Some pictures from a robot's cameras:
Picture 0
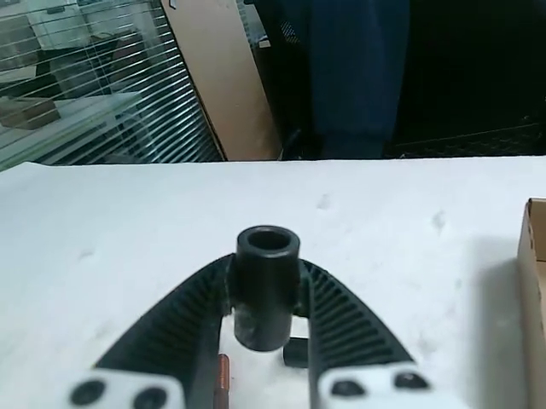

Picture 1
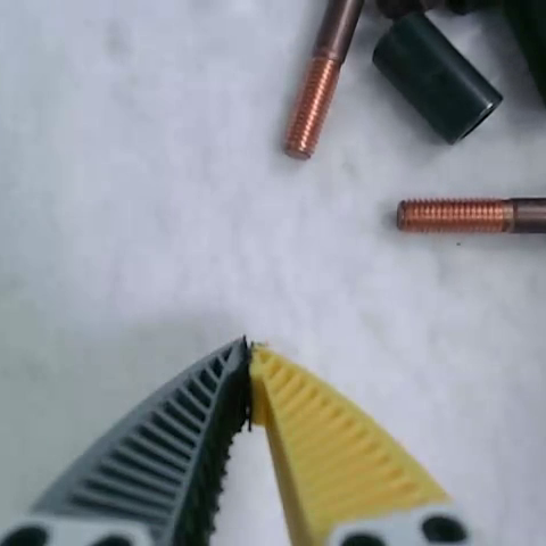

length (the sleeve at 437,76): 1.3 inches
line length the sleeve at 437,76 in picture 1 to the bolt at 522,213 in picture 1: 1.6 inches
